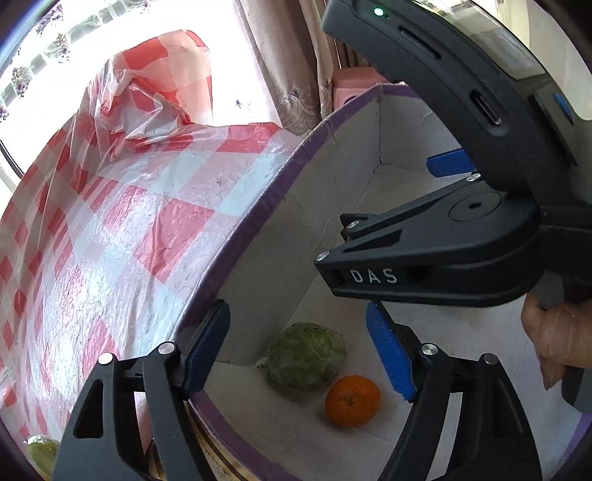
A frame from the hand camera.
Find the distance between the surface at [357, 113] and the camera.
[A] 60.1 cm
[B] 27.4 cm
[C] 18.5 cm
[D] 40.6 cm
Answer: [C]
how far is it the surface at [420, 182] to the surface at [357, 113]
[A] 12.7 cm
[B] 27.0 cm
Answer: [A]
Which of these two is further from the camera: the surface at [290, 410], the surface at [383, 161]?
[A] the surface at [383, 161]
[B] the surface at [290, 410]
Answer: [A]
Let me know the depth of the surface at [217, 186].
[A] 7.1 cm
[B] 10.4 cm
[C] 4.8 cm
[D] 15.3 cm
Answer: [D]
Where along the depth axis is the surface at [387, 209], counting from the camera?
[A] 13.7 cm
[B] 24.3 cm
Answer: [B]
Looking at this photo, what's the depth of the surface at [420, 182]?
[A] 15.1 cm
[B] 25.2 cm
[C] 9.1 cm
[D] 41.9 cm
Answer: [B]
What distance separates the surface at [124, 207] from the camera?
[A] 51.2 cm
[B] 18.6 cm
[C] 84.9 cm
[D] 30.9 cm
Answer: [B]
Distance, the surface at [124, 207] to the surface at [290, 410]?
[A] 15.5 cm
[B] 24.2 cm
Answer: [B]
